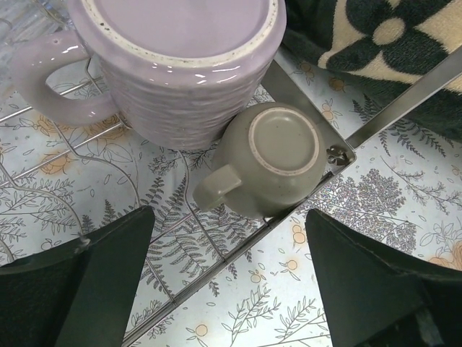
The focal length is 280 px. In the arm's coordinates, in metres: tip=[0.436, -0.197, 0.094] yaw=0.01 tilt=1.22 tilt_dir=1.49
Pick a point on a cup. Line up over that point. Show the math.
Cup: pixel (270, 159)
Where the gripper would land: (202, 234)
Offset right in the picture: about 0.019 m
Offset up in the picture: about 0.025 m
Picture right, in the arm's axes = (cos(yaw), sin(yaw)) = (cos(0.01), sin(0.01)) = (1.000, 0.010)
Picture up, in the arm's axes = (-sin(yaw), cos(yaw)) = (-0.010, 1.000)
Move = offset right * picture right + offset up * picture up = 0.019 * (1.000, 0.010) + 0.025 * (-0.010, 1.000) = (0.019, 0.025) m
New position = tip + move = (0.436, -0.197) + (0.019, 0.025) = (0.455, -0.172) m
Distance to move = sqrt(0.019^2 + 0.025^2) = 0.031 m
Already lined up (within 0.02 m)? 0.031 >= 0.02, so no
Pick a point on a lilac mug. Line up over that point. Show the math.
Lilac mug: pixel (185, 64)
Where the gripper would land: (202, 234)
Offset right in the picture: about -0.027 m
Offset up in the picture: about 0.050 m
Picture right, in the arm's axes = (cos(yaw), sin(yaw)) = (cos(0.01), sin(0.01)) = (1.000, 0.010)
Picture up, in the arm's axes = (-sin(yaw), cos(yaw)) = (-0.010, 1.000)
Move = offset right * picture right + offset up * picture up = -0.027 * (1.000, 0.010) + 0.050 * (-0.010, 1.000) = (-0.028, 0.050) m
New position = tip + move = (0.436, -0.197) + (-0.028, 0.050) = (0.408, -0.147) m
Distance to move = sqrt((-0.028)^2 + 0.050^2) = 0.057 m
Already lined up (within 0.02 m)? 0.057 >= 0.02, so no
